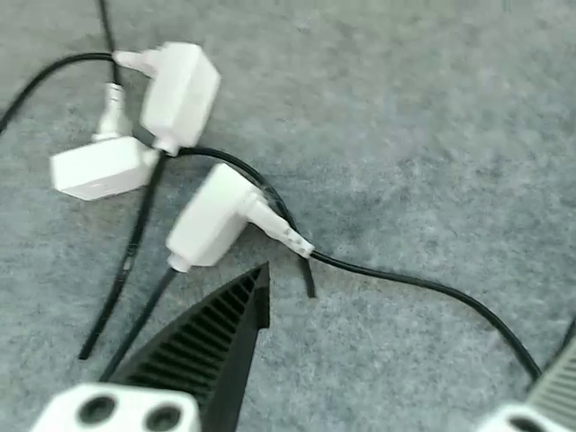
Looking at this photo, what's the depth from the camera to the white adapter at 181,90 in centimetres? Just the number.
20.4

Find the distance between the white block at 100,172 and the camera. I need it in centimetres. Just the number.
21.0

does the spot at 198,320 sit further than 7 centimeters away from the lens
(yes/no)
Yes

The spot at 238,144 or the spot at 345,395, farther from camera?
spot at 238,144

